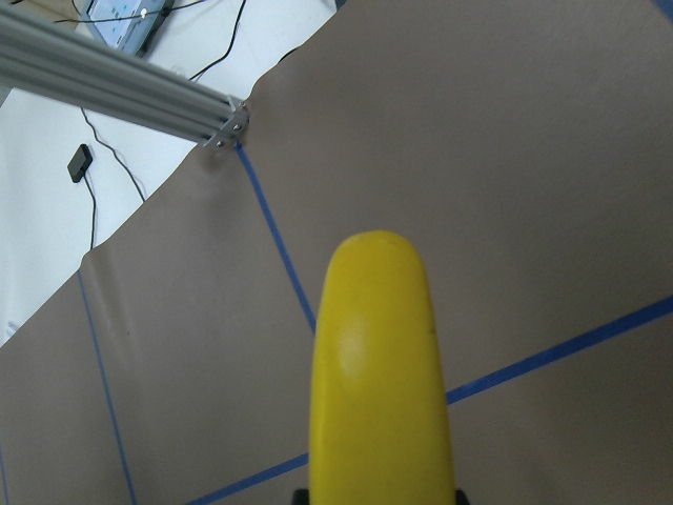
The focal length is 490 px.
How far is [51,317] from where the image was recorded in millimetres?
835

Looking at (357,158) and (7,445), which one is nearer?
(357,158)

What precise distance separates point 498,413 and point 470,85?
0.275 metres

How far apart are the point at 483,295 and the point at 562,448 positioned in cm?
12.7

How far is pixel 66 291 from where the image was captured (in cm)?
80.9

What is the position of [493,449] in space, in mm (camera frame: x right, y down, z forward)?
(126, 160, 390)

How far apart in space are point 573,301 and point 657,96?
0.511 feet

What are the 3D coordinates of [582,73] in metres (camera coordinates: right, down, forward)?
(0.186, -0.135, 0.368)

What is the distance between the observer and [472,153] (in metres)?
0.414

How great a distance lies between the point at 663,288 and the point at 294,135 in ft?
1.209

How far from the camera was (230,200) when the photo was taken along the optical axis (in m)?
0.585

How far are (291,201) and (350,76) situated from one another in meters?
0.143

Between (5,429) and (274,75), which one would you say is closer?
(274,75)

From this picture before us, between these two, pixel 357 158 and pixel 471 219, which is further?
pixel 357 158

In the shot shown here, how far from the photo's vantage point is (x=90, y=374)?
0.750 metres

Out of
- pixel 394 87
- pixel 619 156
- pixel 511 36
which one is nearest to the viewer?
pixel 619 156

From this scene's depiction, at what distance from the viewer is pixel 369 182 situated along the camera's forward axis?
0.472 m

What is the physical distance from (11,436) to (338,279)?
1.029m

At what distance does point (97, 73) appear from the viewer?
435mm

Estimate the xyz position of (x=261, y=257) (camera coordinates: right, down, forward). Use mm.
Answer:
(-86, 7, 552)

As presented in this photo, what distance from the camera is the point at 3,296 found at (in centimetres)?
121.6

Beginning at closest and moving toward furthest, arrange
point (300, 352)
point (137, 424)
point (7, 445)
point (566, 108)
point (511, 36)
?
point (566, 108) < point (511, 36) < point (300, 352) < point (137, 424) < point (7, 445)

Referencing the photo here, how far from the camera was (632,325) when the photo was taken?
0.339 metres
